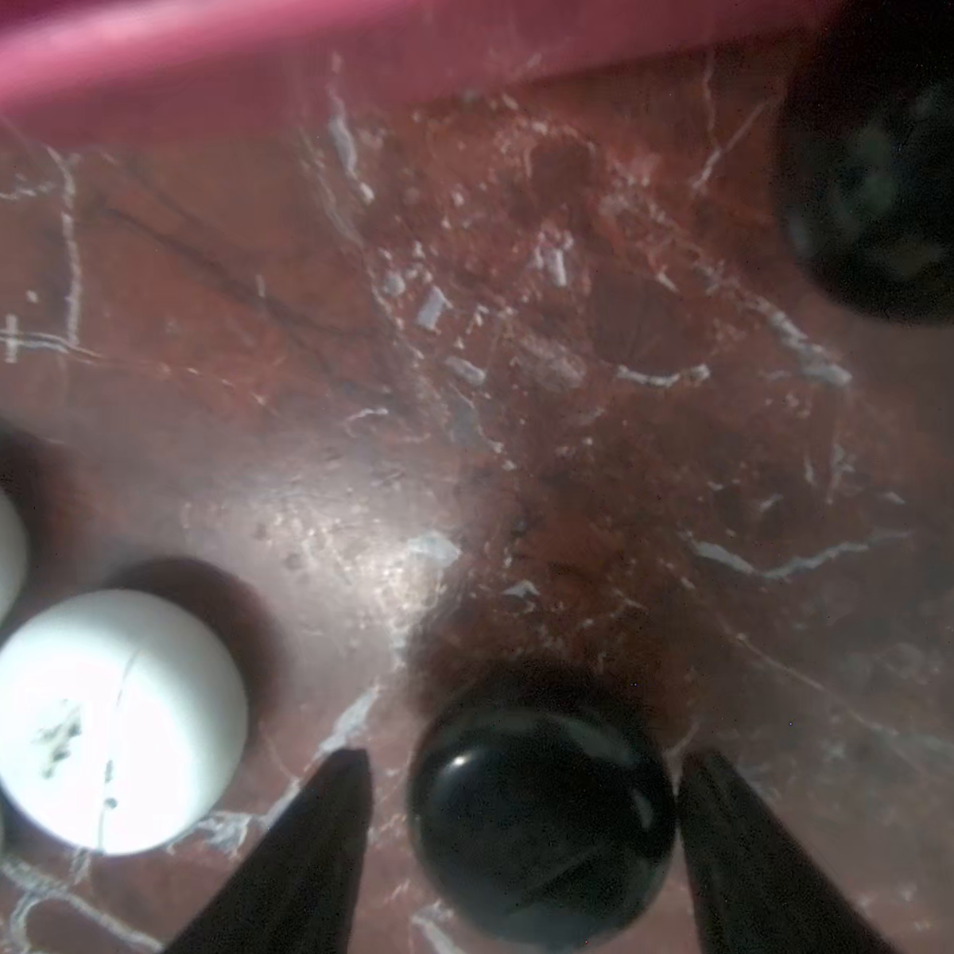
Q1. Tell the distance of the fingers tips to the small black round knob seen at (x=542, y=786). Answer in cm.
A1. 0.5

